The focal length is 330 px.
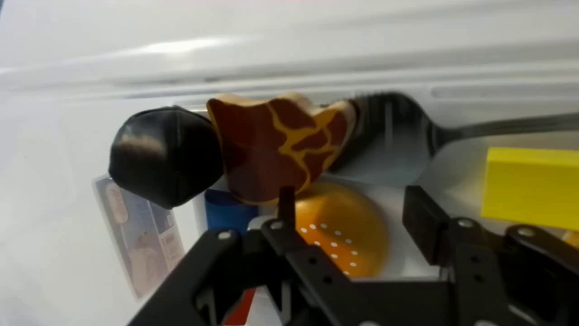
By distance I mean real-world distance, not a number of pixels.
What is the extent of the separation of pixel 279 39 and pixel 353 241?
0.110m

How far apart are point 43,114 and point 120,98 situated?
9.3cm

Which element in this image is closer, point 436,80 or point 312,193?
point 436,80

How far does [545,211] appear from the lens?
13.3cm

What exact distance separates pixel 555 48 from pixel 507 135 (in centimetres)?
3.6

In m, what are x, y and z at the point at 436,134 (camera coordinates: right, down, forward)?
(0.061, -0.013, 0.141)

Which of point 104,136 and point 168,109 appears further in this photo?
point 104,136

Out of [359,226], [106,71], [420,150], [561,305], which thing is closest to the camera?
[561,305]

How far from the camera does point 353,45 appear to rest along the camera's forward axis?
0.157m

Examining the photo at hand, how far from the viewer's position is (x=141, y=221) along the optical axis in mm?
212

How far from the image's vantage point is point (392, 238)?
7.22 inches

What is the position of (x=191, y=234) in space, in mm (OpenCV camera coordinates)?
(-74, 52, 246)

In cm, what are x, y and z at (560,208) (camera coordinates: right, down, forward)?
(10.5, 1.7, 13.0)

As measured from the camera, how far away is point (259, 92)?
18.6cm

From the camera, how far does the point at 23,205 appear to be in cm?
34.4

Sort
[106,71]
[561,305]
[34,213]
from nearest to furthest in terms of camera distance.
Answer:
[561,305]
[106,71]
[34,213]

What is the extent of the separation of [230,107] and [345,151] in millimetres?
57

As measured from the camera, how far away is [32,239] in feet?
1.198

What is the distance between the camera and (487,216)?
0.470 feet

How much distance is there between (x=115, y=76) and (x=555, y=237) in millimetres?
250

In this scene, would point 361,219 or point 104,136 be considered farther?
point 104,136

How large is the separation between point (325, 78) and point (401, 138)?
50 millimetres

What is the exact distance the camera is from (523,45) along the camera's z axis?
0.431ft
